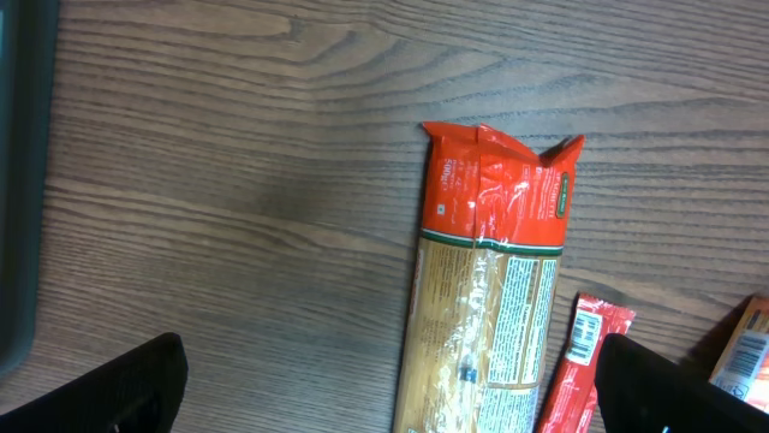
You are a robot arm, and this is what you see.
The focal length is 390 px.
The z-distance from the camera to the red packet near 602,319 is 248 mm.
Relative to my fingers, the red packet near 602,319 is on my right.
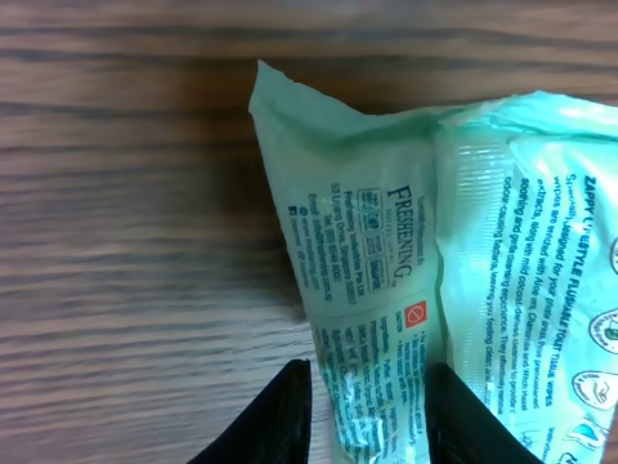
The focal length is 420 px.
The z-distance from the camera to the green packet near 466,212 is 86 mm.
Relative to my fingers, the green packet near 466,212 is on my right.
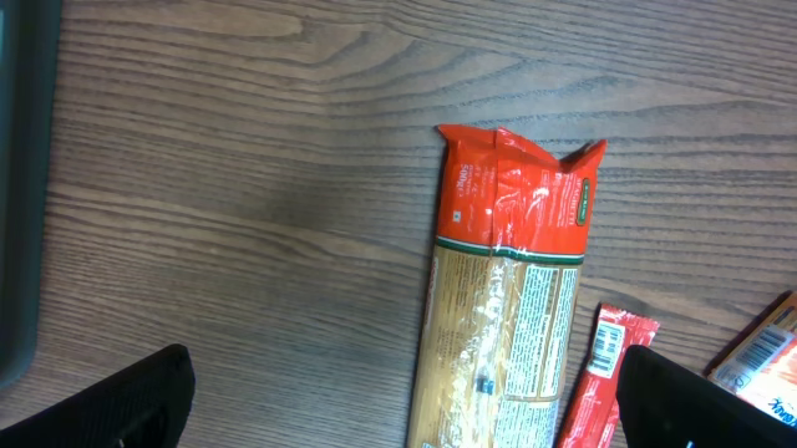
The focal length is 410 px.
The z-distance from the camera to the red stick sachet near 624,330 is 243 mm.
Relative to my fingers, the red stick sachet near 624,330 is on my right.
